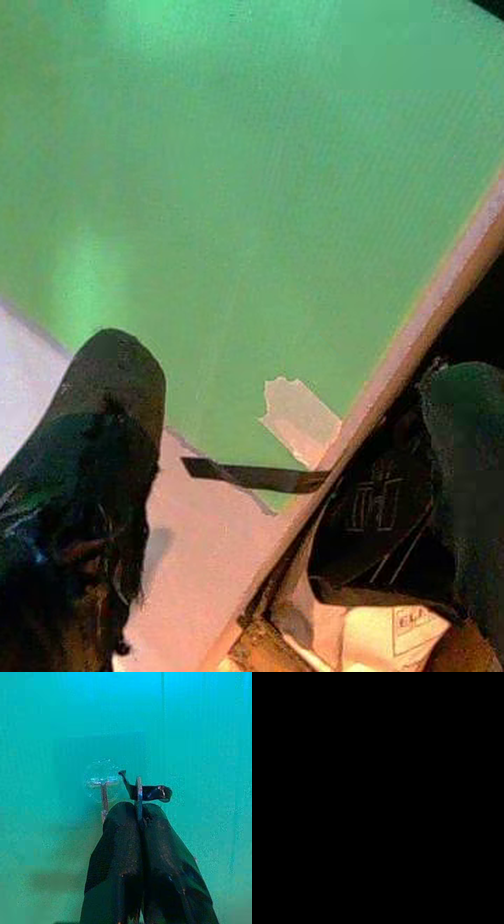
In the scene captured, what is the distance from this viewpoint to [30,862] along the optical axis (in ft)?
0.45

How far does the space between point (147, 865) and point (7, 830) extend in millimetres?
101

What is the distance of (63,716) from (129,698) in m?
0.04

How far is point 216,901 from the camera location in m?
0.16

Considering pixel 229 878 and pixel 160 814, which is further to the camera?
pixel 229 878

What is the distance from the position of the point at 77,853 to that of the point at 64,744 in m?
0.07

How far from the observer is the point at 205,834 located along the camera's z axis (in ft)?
0.47

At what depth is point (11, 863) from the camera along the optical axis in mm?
135

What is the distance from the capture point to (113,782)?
0.418 feet

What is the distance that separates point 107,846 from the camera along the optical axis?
0.233 ft

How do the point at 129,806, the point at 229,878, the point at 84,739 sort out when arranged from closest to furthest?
the point at 129,806
the point at 84,739
the point at 229,878

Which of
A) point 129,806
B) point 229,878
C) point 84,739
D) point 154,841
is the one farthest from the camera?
point 229,878

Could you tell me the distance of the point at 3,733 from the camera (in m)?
0.12

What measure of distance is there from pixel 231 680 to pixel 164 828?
98 mm

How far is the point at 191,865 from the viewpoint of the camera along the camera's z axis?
65mm

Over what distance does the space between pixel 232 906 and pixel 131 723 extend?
148 millimetres

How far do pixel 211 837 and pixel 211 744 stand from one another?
61 millimetres

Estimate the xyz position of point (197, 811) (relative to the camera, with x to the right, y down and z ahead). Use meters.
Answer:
(0.046, 0.009, 0.139)

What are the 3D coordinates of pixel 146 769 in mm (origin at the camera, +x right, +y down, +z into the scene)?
(12, -17, 128)

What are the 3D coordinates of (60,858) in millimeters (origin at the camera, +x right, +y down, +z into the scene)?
(-42, 39, 137)

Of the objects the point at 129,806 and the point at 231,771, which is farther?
the point at 231,771

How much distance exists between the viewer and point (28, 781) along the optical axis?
0.12 metres
